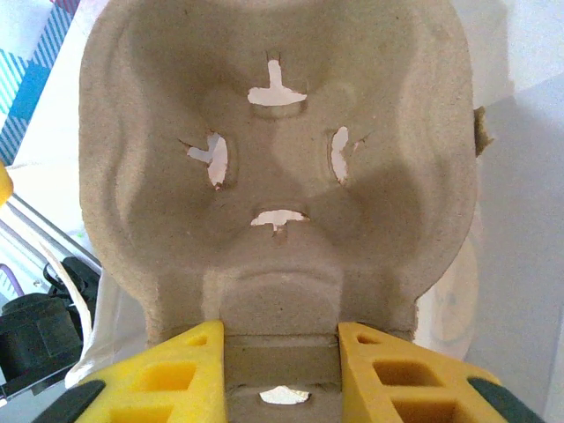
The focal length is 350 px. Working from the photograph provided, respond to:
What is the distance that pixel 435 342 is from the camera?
329 millimetres

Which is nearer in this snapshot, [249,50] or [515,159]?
[249,50]

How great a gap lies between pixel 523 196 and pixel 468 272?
0.08 metres

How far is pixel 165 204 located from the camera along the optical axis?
0.11 m

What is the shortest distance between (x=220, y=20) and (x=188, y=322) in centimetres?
9.0

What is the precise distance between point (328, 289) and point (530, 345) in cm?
31.9

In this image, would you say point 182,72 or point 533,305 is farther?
point 533,305

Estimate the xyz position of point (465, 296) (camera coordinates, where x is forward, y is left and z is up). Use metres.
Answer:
(0.322, -0.176, -0.079)

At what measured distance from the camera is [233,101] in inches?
5.07

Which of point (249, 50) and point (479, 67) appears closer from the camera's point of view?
point (249, 50)

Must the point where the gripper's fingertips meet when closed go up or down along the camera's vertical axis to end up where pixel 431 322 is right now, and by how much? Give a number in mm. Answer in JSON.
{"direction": "down", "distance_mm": 70}

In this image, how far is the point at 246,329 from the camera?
0.297 ft

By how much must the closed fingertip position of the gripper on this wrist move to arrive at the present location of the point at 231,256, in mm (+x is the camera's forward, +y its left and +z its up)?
(9, 15, 22)

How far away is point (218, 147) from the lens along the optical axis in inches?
5.06

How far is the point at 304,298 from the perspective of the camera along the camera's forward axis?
0.09 metres

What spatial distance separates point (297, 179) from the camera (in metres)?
0.13

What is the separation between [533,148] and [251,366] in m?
0.33

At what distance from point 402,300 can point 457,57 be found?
0.07m

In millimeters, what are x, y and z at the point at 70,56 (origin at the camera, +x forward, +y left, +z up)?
(459, 278, 209)

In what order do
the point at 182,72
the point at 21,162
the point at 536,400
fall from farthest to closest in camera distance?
the point at 21,162 → the point at 536,400 → the point at 182,72

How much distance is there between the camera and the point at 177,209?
0.365 ft

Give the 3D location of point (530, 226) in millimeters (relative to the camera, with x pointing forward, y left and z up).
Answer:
(306, -225, -13)

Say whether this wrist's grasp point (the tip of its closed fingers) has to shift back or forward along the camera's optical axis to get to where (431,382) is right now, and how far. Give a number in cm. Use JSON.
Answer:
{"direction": "back", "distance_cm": 2.8}

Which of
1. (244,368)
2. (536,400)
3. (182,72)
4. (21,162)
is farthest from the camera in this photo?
(21,162)

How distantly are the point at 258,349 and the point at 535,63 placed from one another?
359 mm

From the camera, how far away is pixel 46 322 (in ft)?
1.05

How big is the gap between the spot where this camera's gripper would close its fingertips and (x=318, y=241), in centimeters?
3.3
